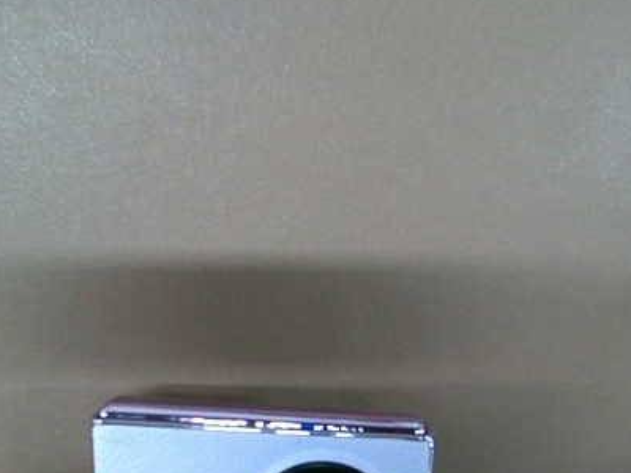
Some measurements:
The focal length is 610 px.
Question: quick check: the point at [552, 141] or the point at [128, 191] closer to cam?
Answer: the point at [128, 191]

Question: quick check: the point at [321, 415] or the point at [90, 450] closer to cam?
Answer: the point at [321, 415]

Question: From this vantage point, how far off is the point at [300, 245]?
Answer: 164 millimeters

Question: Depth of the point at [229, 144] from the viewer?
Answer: 158 millimeters

